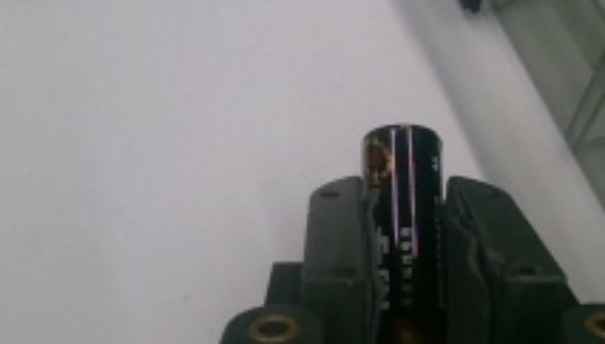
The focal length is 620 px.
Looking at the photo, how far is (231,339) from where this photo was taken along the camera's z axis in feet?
0.223

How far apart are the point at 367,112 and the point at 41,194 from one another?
8.5 centimetres

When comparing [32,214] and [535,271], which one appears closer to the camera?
[535,271]

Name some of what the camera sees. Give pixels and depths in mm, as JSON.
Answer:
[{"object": "battery", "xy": [404, 234], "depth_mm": 96}]

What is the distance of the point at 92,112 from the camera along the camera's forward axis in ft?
0.555

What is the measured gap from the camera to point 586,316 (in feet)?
0.222

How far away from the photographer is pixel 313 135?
0.159m

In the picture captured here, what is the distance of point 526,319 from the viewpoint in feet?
0.237

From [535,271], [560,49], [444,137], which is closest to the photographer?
[535,271]

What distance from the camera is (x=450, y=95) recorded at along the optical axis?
16.1 centimetres

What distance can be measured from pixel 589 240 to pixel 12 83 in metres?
0.156

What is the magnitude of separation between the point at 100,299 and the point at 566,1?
0.399 feet

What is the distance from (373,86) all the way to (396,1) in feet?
0.101

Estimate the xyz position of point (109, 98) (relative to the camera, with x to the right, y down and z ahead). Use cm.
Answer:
(-5.1, -2.0, 17.1)

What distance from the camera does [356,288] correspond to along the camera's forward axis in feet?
0.244

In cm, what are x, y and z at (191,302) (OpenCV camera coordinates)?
(-2.5, 3.0, 14.1)

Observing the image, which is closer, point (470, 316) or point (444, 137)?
point (470, 316)

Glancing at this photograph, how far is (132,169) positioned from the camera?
0.160m
